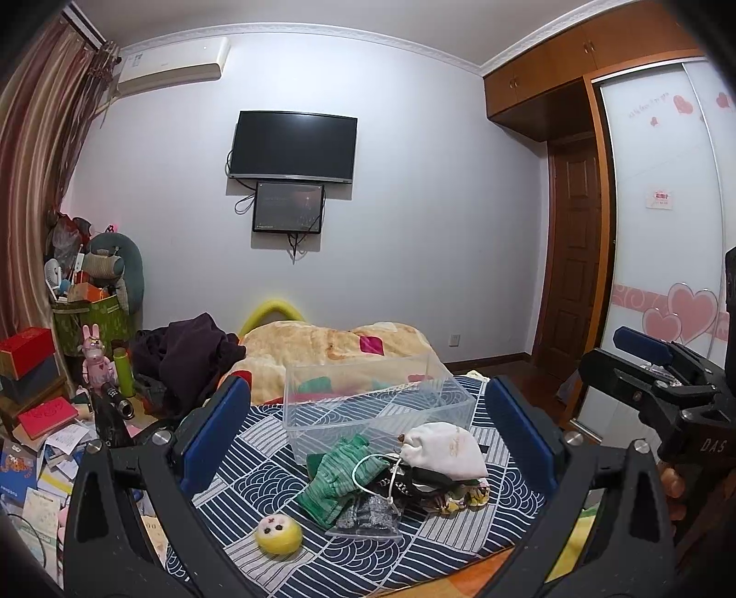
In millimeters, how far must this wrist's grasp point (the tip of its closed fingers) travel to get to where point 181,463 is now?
92

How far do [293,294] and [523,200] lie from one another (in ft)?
6.468

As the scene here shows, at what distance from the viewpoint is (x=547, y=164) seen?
1973 mm

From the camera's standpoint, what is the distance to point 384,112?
1.593 m

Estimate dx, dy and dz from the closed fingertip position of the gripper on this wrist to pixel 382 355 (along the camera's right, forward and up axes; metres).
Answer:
(0.049, 0.815, -0.162)

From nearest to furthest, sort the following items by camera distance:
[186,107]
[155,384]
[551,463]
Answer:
[551,463] < [155,384] < [186,107]

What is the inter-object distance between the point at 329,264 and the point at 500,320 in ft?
4.841

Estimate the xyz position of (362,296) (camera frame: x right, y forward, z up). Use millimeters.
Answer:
(-38, 1799, 8)

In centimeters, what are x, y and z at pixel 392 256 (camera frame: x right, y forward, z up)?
(15.1, 180.2, 25.9)

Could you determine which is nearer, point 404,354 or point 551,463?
point 551,463

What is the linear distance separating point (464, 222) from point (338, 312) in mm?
1091

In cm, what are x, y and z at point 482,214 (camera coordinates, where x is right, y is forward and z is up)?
(85.1, 193.4, 62.2)

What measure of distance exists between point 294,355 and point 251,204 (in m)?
1.071

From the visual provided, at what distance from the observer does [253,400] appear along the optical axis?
0.677 m

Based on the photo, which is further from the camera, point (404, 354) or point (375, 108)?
point (375, 108)

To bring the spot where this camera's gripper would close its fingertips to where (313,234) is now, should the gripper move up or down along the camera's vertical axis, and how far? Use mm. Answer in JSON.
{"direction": "up", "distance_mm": 410}

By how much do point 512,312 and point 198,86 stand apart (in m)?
2.966

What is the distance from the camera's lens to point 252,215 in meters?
1.512

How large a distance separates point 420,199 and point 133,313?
1.962m

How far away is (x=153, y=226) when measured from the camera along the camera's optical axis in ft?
4.360

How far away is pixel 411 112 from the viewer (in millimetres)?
1640

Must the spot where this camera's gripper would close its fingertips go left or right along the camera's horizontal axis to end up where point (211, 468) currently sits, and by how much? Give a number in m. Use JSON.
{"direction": "left", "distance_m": 0.051}

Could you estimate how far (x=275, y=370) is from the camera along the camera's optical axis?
0.777 meters

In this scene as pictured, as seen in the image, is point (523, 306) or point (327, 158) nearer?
point (327, 158)

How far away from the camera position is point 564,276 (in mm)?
1914

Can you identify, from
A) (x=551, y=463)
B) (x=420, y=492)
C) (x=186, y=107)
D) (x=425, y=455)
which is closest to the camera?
(x=551, y=463)

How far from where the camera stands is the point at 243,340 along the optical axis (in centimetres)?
92.1
